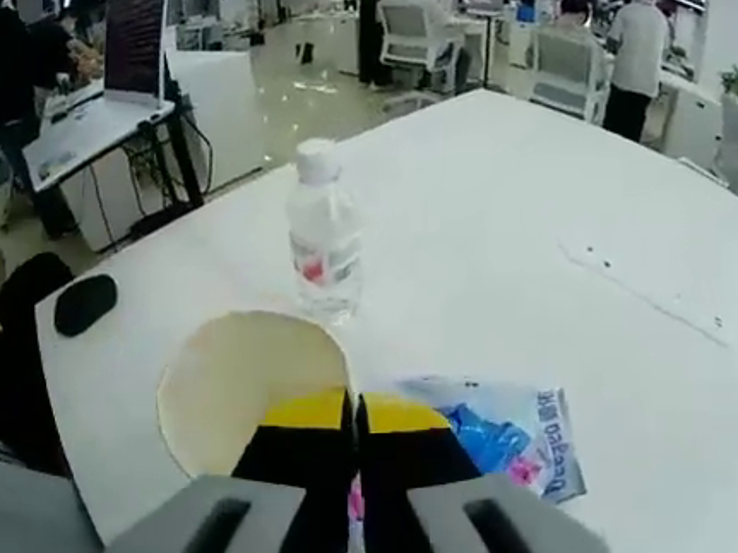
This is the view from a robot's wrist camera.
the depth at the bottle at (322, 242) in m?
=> 0.27
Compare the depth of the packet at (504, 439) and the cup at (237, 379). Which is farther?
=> packet
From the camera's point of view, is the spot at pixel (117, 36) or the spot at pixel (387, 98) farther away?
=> spot at pixel (387, 98)
